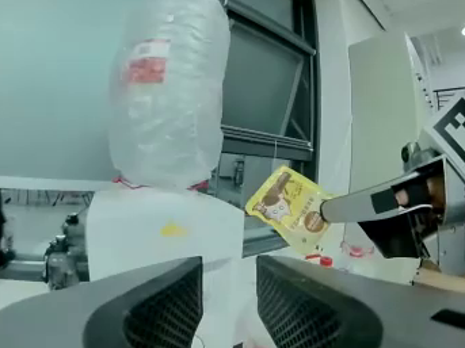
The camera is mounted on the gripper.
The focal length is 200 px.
- Looking at the picture, what's the actual width of the yellow packet? Tell me briefly.
- It's about 9.0 cm across.
- Along the viewing direction, how far away is the yellow packet? Tell me briefly.
- Somewhere near 23.0 cm.
